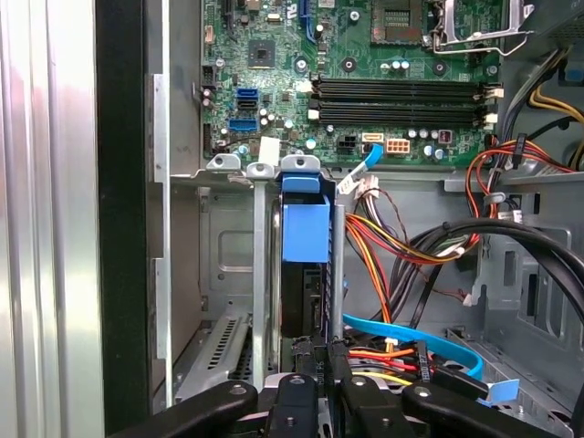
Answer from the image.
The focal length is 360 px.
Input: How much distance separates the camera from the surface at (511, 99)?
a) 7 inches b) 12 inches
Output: b
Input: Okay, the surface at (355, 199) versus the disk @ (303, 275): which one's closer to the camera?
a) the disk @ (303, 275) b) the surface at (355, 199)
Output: a
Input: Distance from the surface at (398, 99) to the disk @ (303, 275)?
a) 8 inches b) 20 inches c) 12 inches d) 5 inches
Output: a
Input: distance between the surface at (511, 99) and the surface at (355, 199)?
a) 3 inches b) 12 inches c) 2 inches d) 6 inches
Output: d
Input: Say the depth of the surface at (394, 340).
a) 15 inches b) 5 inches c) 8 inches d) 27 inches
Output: c
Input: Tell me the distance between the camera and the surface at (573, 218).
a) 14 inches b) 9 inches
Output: b
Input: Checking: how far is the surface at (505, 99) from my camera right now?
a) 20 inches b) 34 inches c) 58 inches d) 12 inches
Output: d
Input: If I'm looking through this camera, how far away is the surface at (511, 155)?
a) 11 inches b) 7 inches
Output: a
